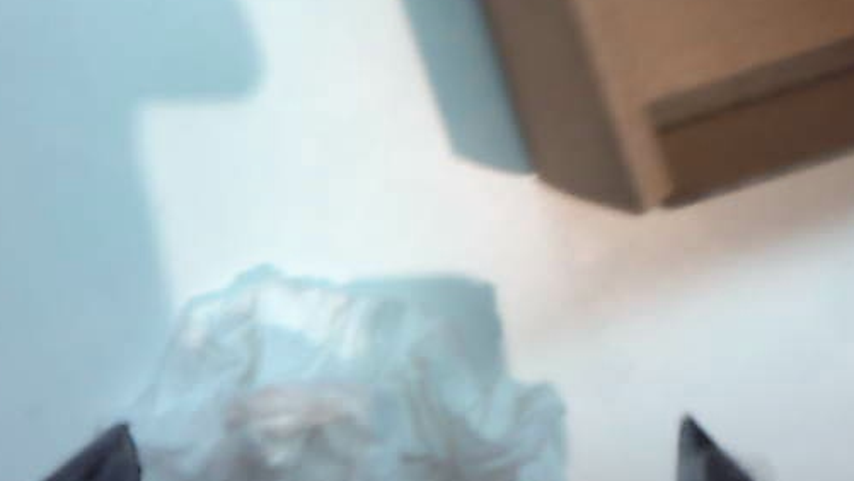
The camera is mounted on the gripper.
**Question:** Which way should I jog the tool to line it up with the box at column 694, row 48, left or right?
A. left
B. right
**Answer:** B. right

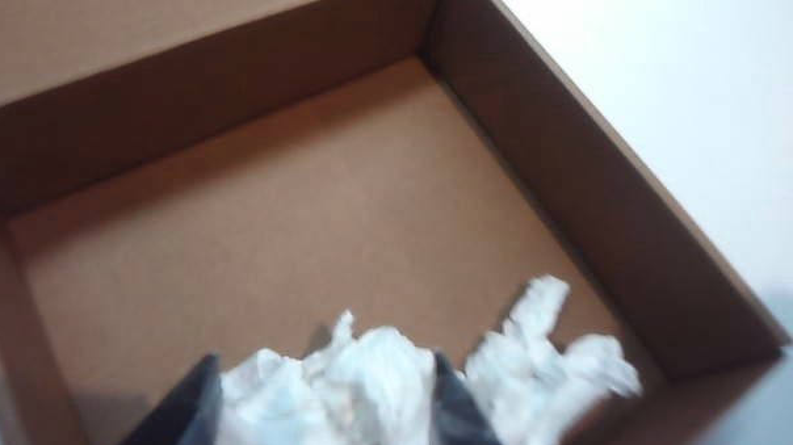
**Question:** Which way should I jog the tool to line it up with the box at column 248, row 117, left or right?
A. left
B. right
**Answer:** A. left

